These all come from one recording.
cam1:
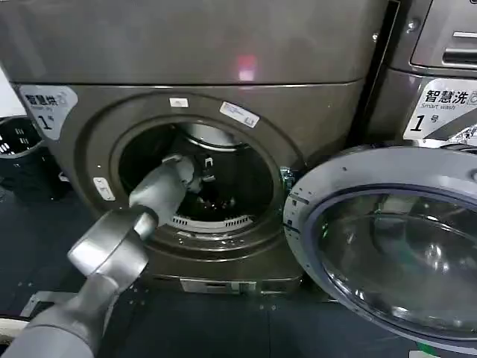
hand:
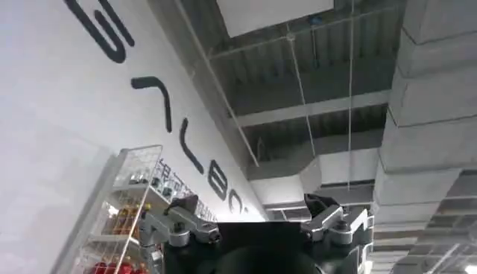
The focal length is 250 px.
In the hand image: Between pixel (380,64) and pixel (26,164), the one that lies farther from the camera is pixel (380,64).
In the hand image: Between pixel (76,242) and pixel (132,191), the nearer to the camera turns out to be pixel (76,242).
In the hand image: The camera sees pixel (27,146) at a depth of 0.781 metres.
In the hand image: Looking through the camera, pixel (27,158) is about 0.777 metres away.
